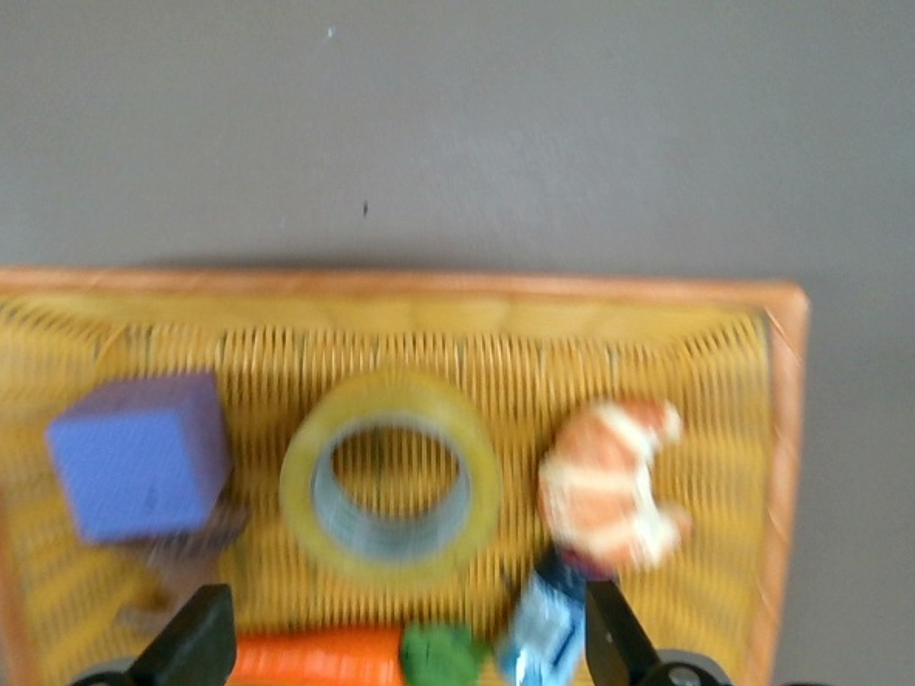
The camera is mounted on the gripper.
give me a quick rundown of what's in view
A yellow woven basket with an orange-brown rim holds a purple cube, a roll of tape, a croissant, an orange carrot-like item with a green top, a blue bottle-like item and a partly hidden brown object. Two black gripper fingers reach in from the bottom edge. The image is a bit blurry.

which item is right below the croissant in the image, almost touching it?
The blue bottle-like item with a dark top is right below the croissant.

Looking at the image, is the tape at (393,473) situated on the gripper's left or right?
left

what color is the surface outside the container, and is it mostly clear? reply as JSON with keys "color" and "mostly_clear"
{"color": "grey", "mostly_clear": true}

